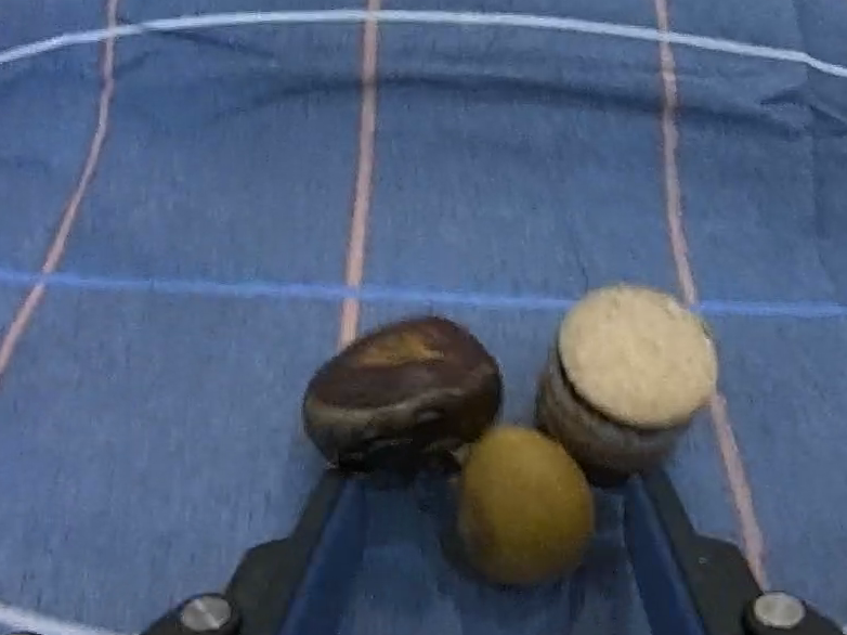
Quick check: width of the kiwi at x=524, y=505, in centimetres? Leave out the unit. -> 2.6
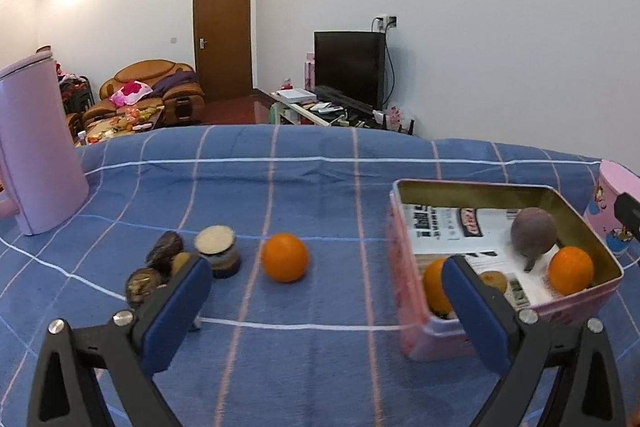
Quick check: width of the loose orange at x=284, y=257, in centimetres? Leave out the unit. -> 3.6
